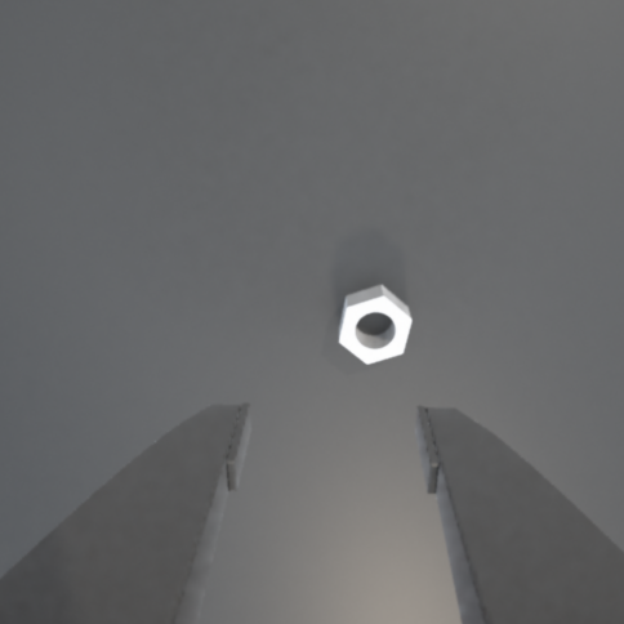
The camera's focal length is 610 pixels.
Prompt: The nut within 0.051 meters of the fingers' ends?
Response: nope

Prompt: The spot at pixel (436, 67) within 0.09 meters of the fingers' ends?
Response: nope

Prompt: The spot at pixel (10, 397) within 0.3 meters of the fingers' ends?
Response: yep

